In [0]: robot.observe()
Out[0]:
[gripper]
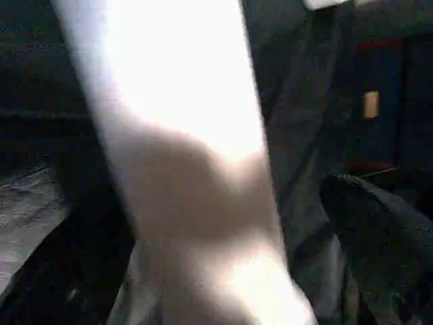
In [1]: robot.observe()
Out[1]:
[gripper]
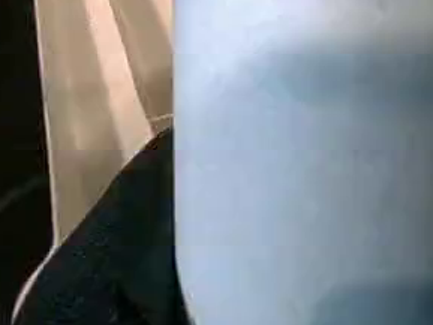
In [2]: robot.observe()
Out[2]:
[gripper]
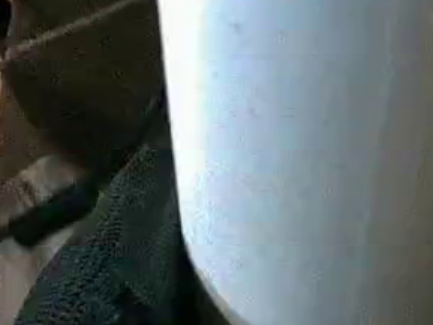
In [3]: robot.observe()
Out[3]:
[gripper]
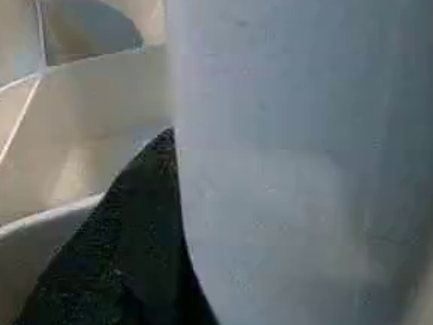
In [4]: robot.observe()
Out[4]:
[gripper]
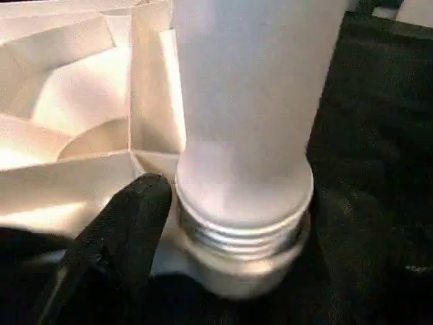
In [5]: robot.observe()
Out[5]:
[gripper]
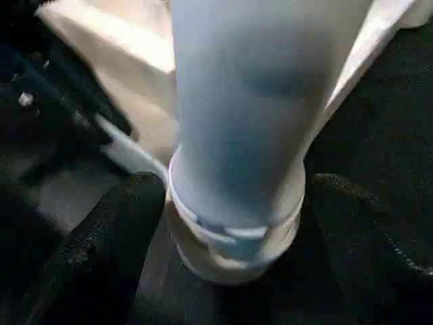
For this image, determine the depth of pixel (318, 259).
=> 6.5 inches
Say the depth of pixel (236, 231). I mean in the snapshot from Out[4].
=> 3.2 inches
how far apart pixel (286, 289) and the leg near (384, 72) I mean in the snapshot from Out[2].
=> 1.1 inches
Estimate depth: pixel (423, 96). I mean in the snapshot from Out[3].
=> 1.9 inches
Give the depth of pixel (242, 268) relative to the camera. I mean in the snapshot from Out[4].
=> 3.4 inches
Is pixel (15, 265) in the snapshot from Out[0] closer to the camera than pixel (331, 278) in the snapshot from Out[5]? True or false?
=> true
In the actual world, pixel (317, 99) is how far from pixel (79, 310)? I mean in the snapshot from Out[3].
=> 1.3 inches
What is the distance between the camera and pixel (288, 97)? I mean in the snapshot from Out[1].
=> 2.4 inches
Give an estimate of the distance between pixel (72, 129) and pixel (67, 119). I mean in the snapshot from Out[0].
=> 0.2 inches
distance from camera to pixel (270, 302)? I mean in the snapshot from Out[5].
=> 5.9 inches
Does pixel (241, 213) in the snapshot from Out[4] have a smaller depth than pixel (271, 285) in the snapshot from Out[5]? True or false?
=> true
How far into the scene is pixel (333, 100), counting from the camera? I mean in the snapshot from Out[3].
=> 2.0 inches
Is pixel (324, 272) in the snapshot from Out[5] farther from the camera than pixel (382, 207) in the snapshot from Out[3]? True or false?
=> true
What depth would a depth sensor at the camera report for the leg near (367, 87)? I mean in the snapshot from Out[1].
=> 2.3 inches
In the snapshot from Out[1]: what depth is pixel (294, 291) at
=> 2.6 inches
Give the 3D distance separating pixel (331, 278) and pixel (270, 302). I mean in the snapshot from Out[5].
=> 1.6 inches
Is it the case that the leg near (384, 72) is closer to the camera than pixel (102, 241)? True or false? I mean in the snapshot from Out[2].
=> true
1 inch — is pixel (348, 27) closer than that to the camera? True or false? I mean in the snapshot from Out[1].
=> false
